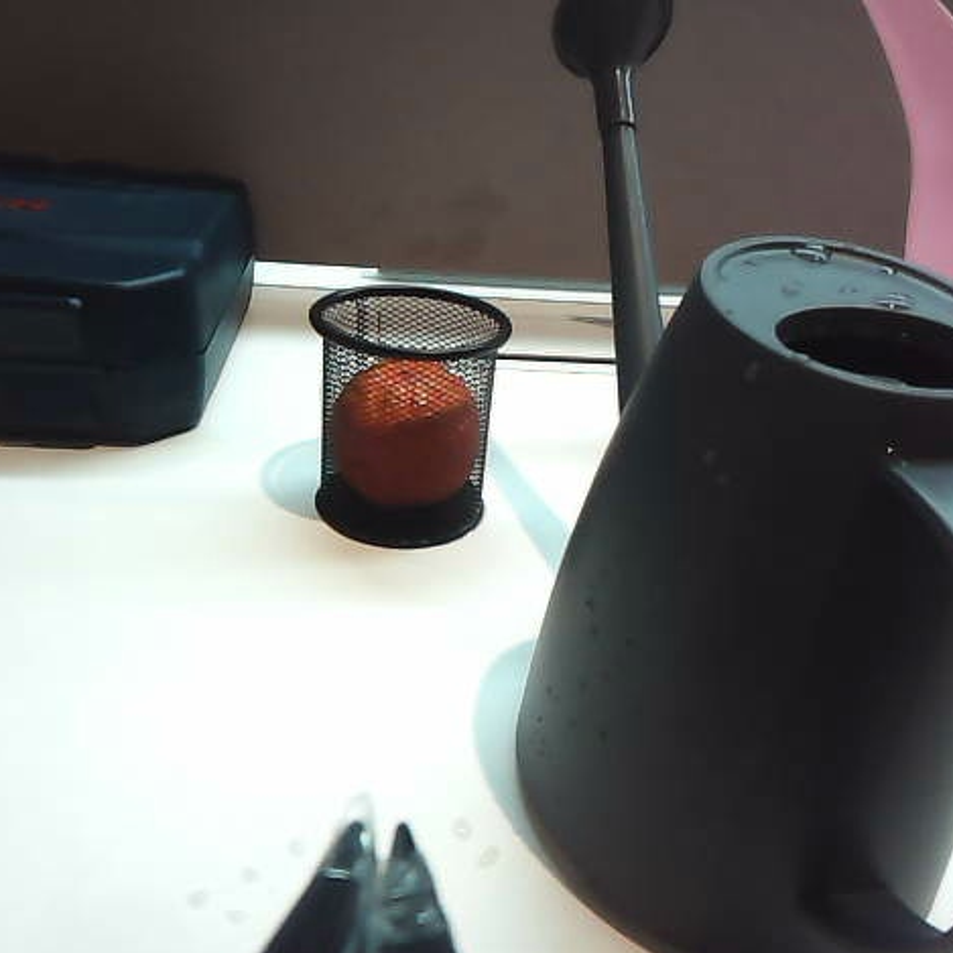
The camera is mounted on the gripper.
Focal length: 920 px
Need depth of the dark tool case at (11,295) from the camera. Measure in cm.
Roughly 44.0 centimetres

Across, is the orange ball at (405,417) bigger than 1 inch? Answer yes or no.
Yes

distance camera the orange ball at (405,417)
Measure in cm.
Roughly 40.1 centimetres

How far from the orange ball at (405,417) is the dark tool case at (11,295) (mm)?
Roughly 202 millimetres

